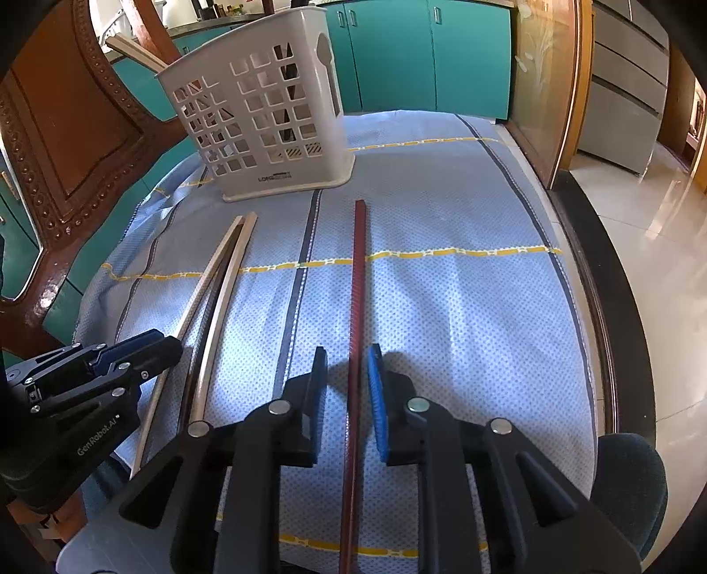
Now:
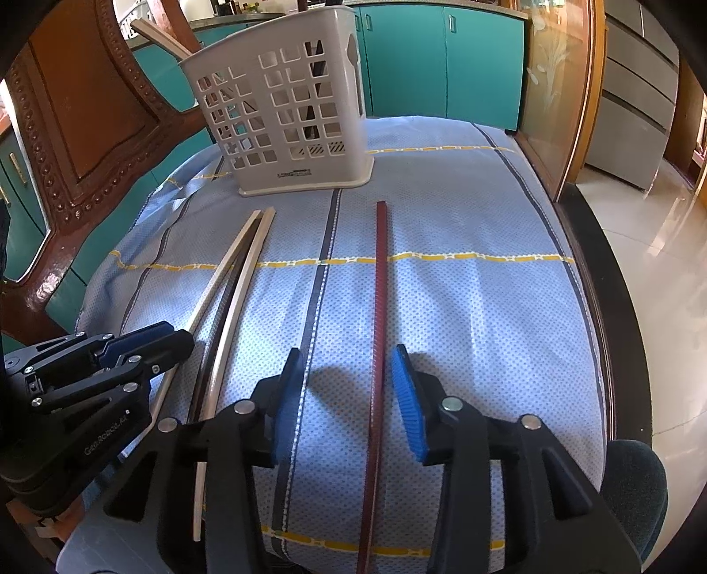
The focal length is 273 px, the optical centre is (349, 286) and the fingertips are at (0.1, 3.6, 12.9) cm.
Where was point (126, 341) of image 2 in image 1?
[119, 349]
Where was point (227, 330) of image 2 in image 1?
[212, 336]
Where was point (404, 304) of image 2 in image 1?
[381, 304]
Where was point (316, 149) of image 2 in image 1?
[295, 151]
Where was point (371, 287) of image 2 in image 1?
[348, 288]
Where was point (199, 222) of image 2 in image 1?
[185, 230]
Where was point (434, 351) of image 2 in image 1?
[410, 352]
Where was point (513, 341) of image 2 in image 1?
[494, 338]
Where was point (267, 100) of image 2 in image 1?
[242, 106]
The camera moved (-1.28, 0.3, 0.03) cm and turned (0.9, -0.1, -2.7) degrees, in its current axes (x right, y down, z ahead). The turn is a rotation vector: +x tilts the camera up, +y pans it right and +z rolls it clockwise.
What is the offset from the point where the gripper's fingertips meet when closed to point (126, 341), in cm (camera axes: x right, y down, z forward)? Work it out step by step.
In image 1: (119, 349)
Lens distortion: too large to triangulate
Depth by eye: about 11.6 cm
Right of the camera: about -12.9 cm
Down from the camera: about 3.2 cm
Offset = (right, down, depth) - fingertips = (-12.9, 3.2, 11.6) - (0.1, 3.6, 12.9) = (-13.0, -0.4, -1.3) cm
Between the fingers? no
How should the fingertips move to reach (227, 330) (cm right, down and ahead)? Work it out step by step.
In image 1: (212, 336)
Lens distortion: too large to triangulate
Depth by eye: about 14.7 cm
Right of the camera: about -7.1 cm
Down from the camera: about 2.5 cm
Offset = (right, down, depth) - fingertips = (-7.1, 2.5, 14.7) - (0.1, 3.6, 12.9) = (-7.2, -1.1, 1.8) cm
Between the fingers? no
